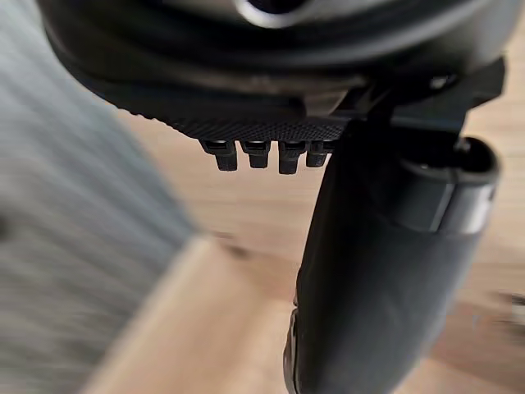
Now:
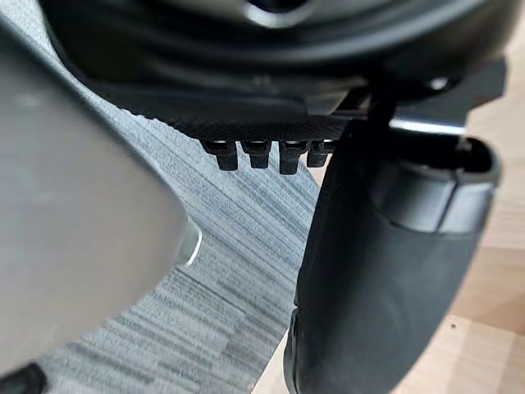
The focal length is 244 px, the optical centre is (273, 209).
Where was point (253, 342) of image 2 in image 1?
[90, 335]
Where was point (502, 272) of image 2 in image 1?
[289, 272]
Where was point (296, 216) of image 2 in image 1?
[152, 216]
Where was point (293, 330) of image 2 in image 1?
on the gripper
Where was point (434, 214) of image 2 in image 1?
moved
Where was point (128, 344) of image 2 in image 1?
out of view
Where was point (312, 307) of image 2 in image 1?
on the gripper
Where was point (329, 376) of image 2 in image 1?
on the gripper
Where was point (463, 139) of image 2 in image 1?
on the gripper
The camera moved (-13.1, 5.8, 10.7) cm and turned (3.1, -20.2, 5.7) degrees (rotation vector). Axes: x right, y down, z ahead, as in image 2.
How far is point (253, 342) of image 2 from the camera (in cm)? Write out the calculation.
In image 1: (90, 335)
Lens distortion: small
Corrected for the turn = (90, 335) rotated by (-3.1, 20.2, -5.7) degrees = (208, 342)
Parallax in x = 208 − 253 = -45 px
Pixels from centre = 208 − 273 = -65 px
Depth = (focal length × move right − pixels from centre × move ahead) ÷ parallax = (244 × (-13.1) − (-65) × 10.7) ÷ (-45) = (-3196.4 − (-695.5)) ÷ (-45) = -2500.9 ÷ (-45) = 55.6 cm
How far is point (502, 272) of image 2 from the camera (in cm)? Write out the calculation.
In image 1: (289, 272)
Lens distortion: small
Corrected for the turn = (289, 272) rotated by (-3.1, 20.2, -5.7) degrees = (390, 287)
Parallax in x = 390 − 502 = -112 px
Pixels from centre = 390 − 273 = 117 px
Depth = (focal length × move right − pixels from centre × move ahead) ÷ parallax = (244 × (-13.1) − 117 × 10.7) ÷ (-112) = (-3196.4 − 1251.9) ÷ (-112) = -4448.3 ÷ (-112) = 39.7 cm
